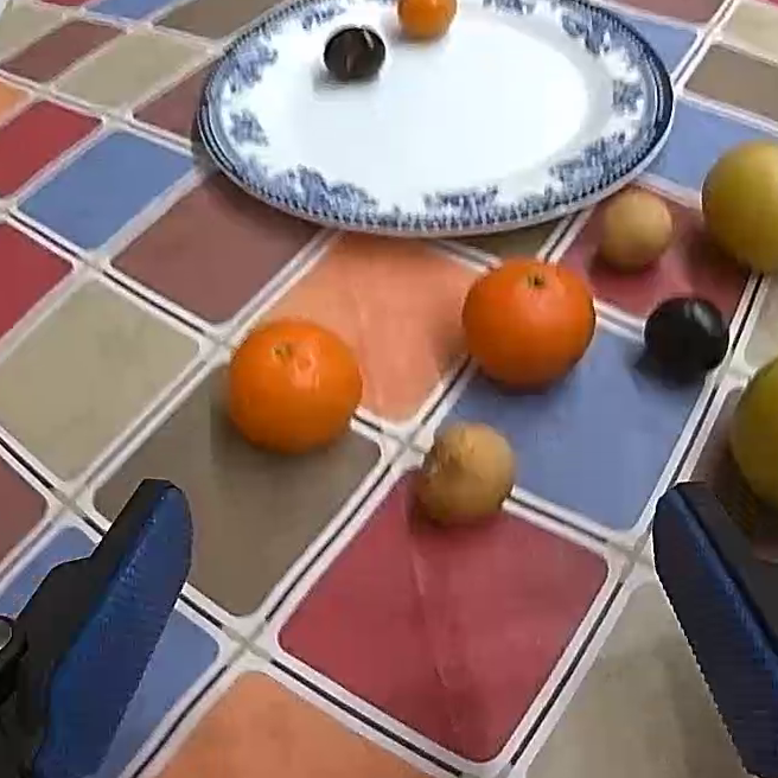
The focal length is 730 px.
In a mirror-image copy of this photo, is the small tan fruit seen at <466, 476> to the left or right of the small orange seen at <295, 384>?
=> left
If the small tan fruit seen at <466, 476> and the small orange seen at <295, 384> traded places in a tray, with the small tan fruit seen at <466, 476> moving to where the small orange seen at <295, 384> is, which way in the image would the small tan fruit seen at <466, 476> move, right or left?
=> left
